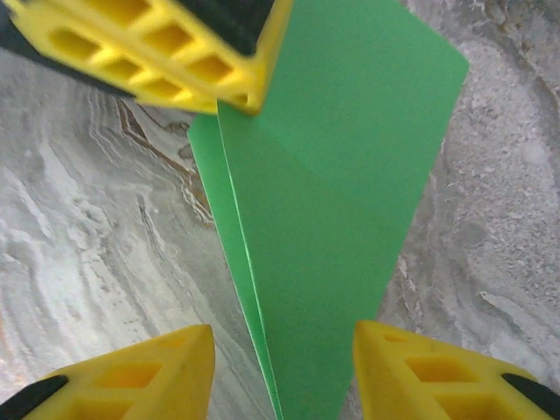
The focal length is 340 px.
Prompt: Which way to the paper @ column 313, row 181 from the tool tip, left or right? Tell me briefly.
Response: Right, judging by the image.

Prompt: what's the forward distance to the paper @ column 313, row 181 from the fingertips along the approach axis
Tell me briefly.
Response: Approx. 1.8 in.

Prompt: vertical offset, wrist-cam image, gripper line to the paper @ column 313, row 181
Tell me briefly.
Response: Shift 1.1 in up to line up.

